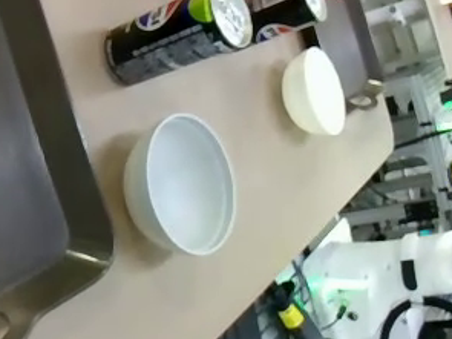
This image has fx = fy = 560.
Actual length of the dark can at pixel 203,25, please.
About 11.9 centimeters.
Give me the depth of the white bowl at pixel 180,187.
About 46.8 centimeters.
